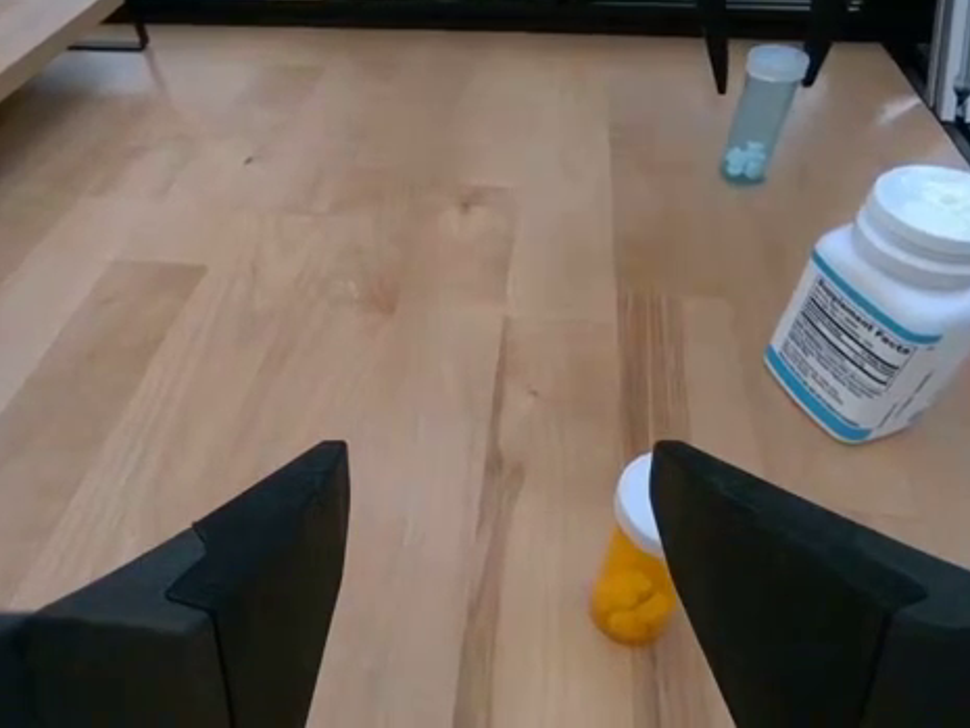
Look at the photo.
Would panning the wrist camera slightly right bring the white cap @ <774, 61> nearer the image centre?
yes
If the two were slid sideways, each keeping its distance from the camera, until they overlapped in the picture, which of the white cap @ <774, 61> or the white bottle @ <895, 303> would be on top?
the white bottle
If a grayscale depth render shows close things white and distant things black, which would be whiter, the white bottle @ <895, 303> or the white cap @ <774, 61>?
the white bottle
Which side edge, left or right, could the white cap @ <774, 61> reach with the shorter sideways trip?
right
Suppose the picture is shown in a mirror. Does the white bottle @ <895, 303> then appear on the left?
yes
